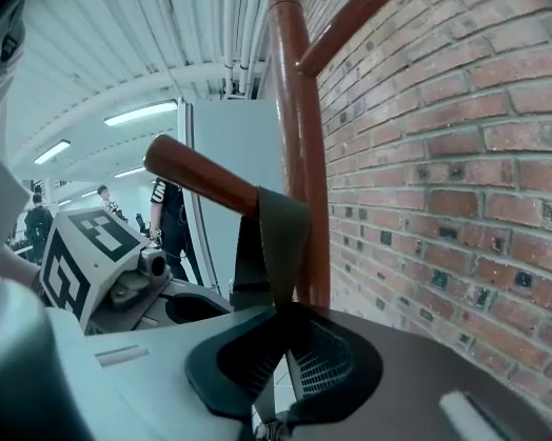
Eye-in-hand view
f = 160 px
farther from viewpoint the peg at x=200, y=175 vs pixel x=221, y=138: pixel x=221, y=138
